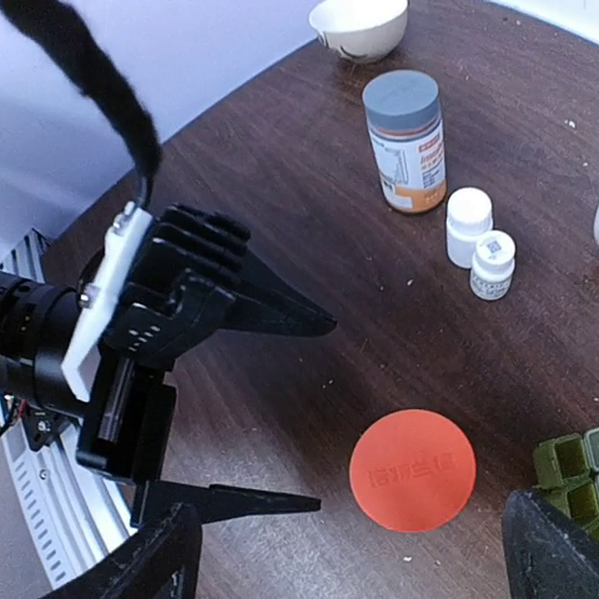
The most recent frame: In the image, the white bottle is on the right.
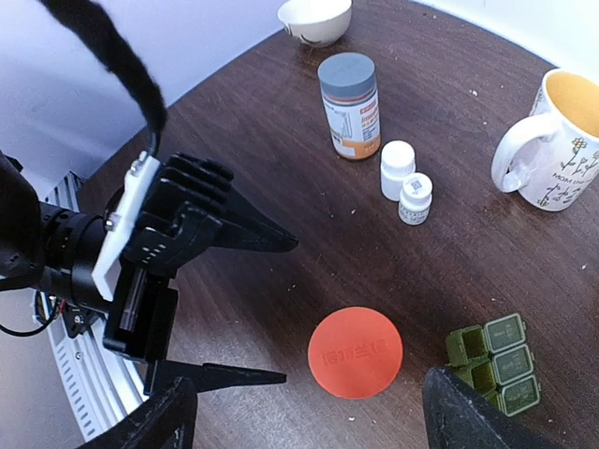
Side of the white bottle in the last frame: right.
